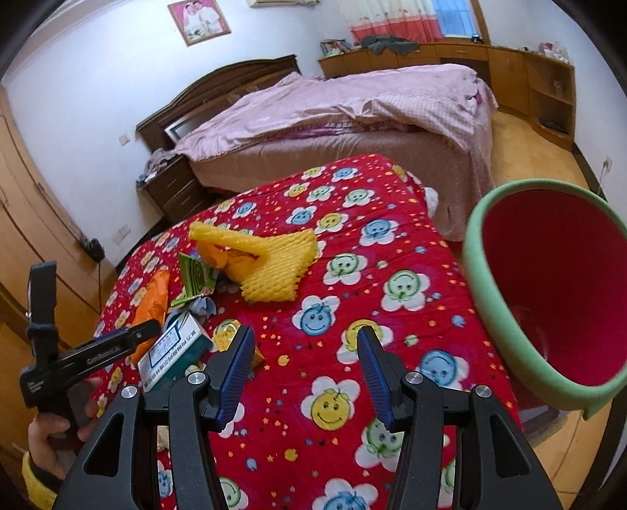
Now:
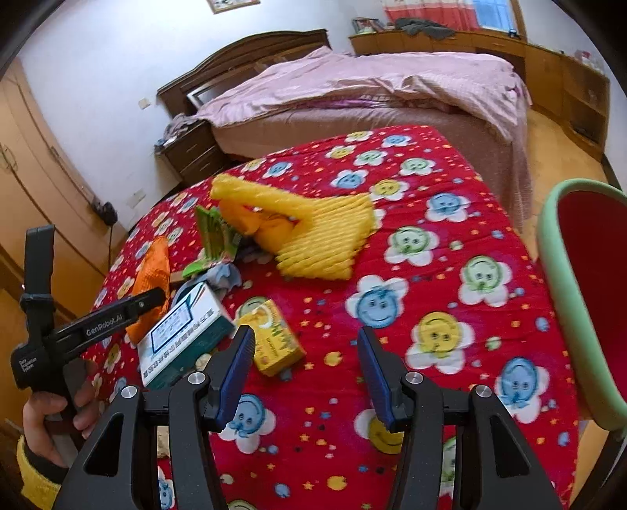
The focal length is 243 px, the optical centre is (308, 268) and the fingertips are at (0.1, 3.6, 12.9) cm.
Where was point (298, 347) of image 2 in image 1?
[259, 354]
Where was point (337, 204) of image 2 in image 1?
[287, 240]
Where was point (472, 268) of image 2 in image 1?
[394, 281]
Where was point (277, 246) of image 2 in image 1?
[241, 278]
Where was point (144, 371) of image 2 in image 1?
[144, 382]
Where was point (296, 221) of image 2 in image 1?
[256, 257]
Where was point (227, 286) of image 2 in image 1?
[205, 314]
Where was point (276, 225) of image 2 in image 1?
[241, 261]
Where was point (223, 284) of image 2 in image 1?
[202, 313]
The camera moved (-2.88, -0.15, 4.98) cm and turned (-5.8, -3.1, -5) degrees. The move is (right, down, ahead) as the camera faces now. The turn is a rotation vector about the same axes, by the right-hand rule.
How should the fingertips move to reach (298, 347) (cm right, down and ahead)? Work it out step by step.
Same point in image 1: (259, 354)
Lens distortion: too large to triangulate
Estimated depth ≈ 13.2 cm
Right of the camera = (x − centre x) × depth / focal length = (298 − 308) × 13.2 / 243 = -0.5 cm
Down from the camera = (y − centre y) × depth / focal length = (347 − 268) × 13.2 / 243 = 4.3 cm
From the fingertips = (right, down, depth) − fingertips = (-0.5, 4.3, 13.2) − (0.1, 3.6, 12.9) = (-0.6, 0.7, 0.3) cm
Would closing now pinch that exact spot? yes
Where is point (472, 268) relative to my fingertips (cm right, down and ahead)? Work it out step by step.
Same point in image 1: (394, 281)
Lens distortion: too large to triangulate
Estimated depth ≈ 13.3 cm
Right of the camera ≈ 10.8 cm
Down from the camera ≈ 0.0 cm
From the fingertips = (right, down, depth) − fingertips = (10.8, 0.0, 13.3) − (0.1, 3.6, 12.9) = (10.7, -3.6, 0.4) cm
Would closing now pinch that exact spot? no
